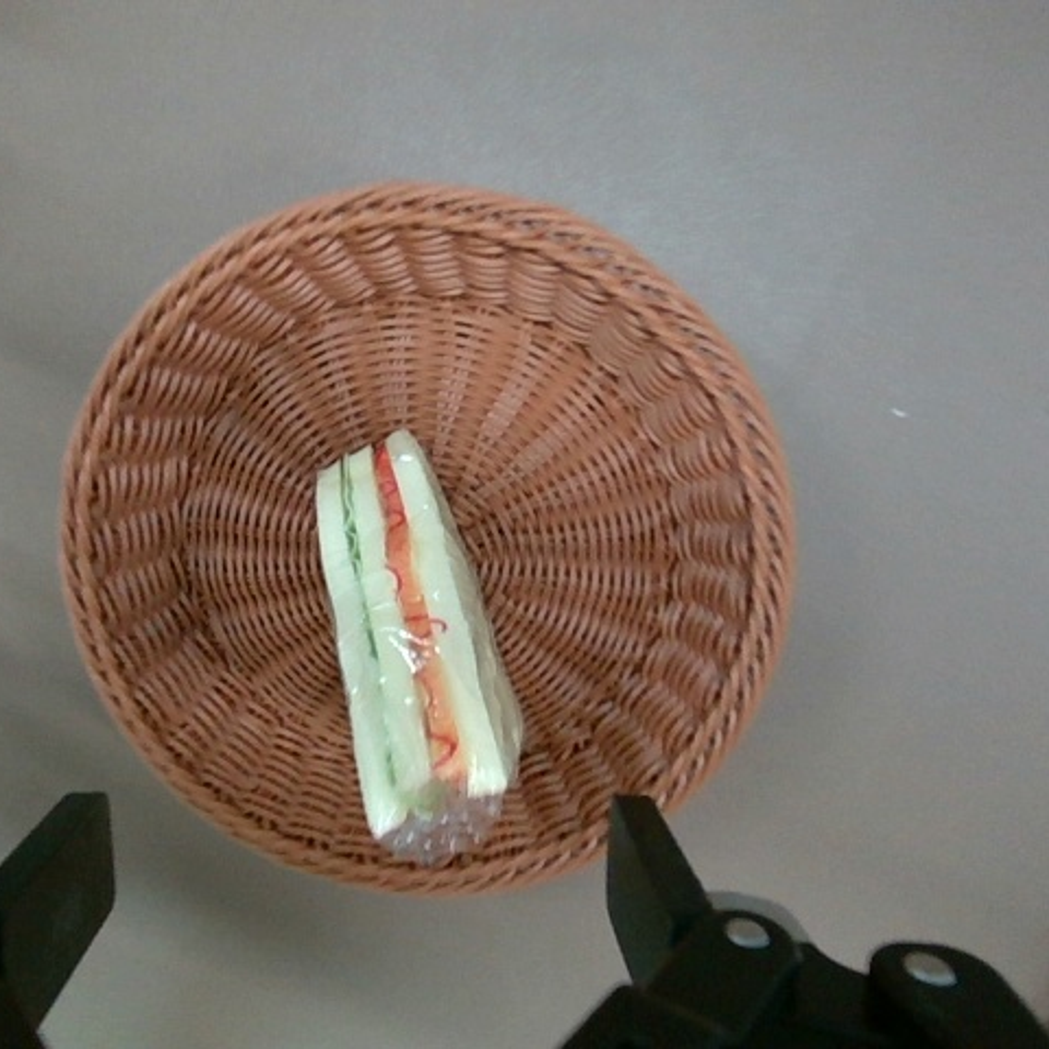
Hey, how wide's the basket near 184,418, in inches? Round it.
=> About 11 in
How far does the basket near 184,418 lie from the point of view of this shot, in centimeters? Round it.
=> About 36 cm
